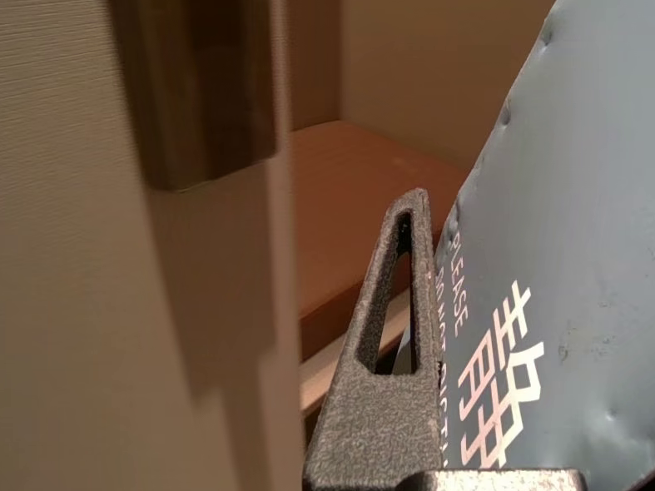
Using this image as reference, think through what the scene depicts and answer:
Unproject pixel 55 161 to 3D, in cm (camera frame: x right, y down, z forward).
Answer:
(-11.9, -3.8, 25.7)

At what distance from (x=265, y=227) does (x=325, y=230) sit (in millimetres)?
472

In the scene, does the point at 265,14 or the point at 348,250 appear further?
the point at 348,250

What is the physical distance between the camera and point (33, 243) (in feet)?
0.870

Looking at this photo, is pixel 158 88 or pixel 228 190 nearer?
pixel 158 88

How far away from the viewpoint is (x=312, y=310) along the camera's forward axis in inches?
28.19

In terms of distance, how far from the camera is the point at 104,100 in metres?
0.260

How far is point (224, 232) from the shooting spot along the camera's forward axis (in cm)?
34.7

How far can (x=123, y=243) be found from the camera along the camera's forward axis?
0.981ft

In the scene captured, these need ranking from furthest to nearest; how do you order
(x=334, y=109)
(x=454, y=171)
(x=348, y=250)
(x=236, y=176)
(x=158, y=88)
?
(x=334, y=109)
(x=454, y=171)
(x=348, y=250)
(x=236, y=176)
(x=158, y=88)

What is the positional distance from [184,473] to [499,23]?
2.670ft

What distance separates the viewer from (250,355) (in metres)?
0.417

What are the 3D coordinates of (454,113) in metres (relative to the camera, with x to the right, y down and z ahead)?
(0.247, -0.257, 1.022)

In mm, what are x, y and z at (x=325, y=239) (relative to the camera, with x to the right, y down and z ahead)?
(-1, -10, 822)

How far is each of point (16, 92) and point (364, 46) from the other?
0.972 meters

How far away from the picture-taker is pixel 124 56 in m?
0.253

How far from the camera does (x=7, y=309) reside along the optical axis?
270 millimetres

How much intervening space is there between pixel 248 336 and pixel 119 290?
0.119m

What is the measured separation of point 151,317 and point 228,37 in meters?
0.165

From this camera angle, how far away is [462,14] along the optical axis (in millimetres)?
923

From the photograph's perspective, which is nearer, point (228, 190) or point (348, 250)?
point (228, 190)

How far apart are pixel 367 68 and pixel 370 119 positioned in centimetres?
11.1

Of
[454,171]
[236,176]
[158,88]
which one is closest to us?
[158,88]
